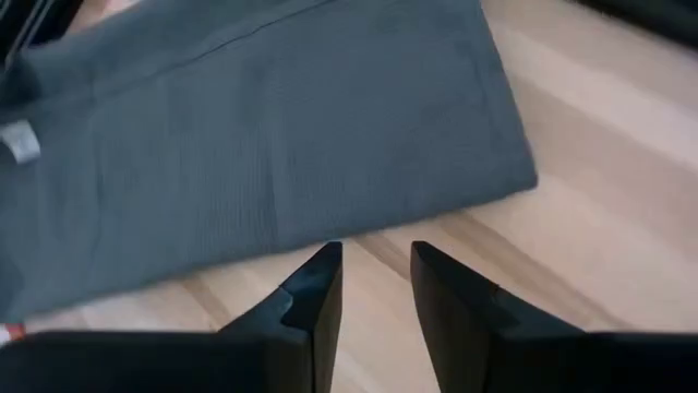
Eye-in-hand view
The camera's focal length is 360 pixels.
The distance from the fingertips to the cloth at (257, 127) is 186 mm.
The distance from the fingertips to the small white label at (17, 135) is 414 mm.
